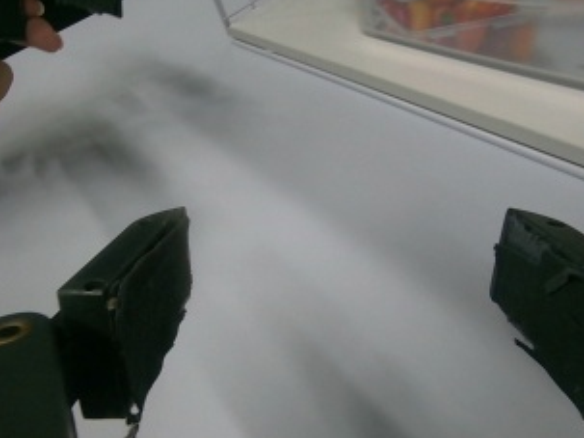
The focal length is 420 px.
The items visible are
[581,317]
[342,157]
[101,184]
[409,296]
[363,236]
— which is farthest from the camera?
[101,184]

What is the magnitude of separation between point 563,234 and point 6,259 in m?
0.26

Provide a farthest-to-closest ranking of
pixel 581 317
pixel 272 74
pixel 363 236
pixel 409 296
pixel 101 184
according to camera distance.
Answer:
pixel 272 74 > pixel 101 184 > pixel 363 236 > pixel 409 296 > pixel 581 317

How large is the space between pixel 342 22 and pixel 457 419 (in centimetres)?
25.7

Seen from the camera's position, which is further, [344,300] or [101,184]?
[101,184]

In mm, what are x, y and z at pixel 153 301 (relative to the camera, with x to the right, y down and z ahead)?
(-25, 15, 77)

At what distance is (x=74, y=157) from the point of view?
0.28 metres

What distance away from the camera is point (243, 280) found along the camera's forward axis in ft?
0.60

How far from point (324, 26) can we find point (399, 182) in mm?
154

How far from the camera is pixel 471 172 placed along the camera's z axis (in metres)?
0.19

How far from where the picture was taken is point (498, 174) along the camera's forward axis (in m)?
0.19

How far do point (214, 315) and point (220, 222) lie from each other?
0.171ft

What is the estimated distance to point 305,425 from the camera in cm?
14.0

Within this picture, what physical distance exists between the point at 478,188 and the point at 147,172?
185 millimetres

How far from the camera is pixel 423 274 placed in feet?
0.54

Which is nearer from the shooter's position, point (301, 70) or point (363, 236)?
point (363, 236)

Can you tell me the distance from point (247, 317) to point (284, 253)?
3.3 cm

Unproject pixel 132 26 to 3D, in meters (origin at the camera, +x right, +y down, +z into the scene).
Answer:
(-0.159, -0.192, 0.417)

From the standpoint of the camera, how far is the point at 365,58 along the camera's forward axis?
253 millimetres

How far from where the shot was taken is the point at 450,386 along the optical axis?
136 mm

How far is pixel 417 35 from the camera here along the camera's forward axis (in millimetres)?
236

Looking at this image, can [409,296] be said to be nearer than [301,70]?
Yes

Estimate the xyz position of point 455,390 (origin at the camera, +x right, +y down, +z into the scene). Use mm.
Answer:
(53, 56, 135)
